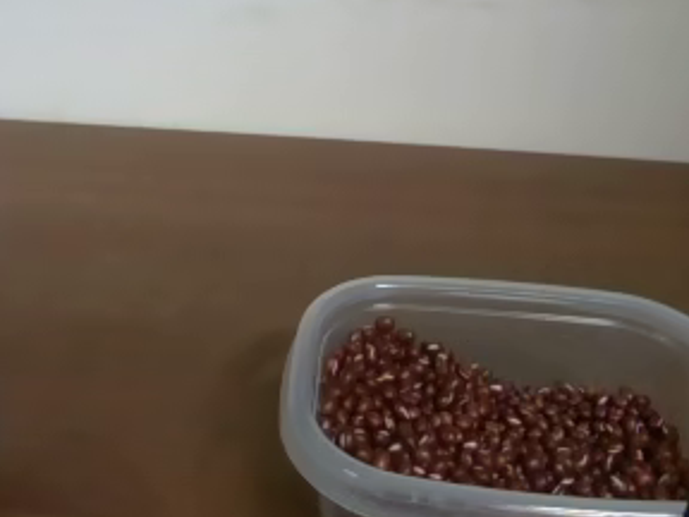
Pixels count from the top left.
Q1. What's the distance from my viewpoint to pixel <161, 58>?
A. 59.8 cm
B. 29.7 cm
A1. A

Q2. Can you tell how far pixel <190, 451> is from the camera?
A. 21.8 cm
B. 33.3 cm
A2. B

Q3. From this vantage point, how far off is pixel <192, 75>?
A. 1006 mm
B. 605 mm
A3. B

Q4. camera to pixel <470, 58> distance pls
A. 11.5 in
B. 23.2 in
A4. B

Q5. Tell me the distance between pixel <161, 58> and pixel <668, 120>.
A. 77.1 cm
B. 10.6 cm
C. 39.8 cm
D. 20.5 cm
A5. C

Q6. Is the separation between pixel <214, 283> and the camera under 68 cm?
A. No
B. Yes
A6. B

